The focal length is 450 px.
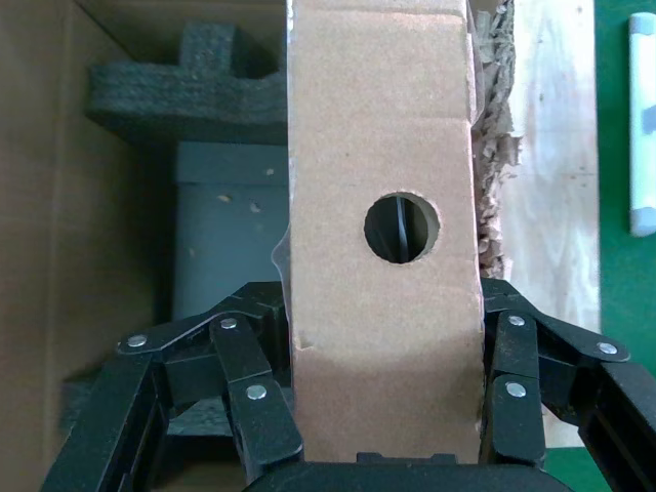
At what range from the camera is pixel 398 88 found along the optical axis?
0.120 metres

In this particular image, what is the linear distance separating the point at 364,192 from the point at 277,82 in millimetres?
290

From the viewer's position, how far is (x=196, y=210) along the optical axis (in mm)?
459

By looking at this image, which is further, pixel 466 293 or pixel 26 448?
pixel 26 448

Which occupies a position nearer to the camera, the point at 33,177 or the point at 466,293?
the point at 466,293

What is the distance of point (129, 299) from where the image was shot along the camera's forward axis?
0.444m

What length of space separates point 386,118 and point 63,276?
331 millimetres

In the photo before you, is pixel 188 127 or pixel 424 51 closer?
pixel 424 51

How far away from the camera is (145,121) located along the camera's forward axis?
38.9cm

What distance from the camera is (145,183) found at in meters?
0.467

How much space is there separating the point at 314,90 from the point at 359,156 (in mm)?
21

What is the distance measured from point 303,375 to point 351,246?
36 millimetres

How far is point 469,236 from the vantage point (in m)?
0.118

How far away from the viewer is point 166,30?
404mm

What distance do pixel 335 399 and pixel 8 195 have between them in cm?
29.4

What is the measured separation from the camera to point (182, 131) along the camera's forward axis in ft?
1.336

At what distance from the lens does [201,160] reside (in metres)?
0.439

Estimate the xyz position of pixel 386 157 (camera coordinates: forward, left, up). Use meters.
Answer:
(0.119, -0.016, 0.024)

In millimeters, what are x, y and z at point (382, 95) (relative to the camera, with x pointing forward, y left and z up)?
(119, -15, 40)

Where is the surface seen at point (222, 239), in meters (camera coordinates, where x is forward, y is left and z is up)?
(0.459, 0.105, 0.006)

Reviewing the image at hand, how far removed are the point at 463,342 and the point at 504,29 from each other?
0.795 feet
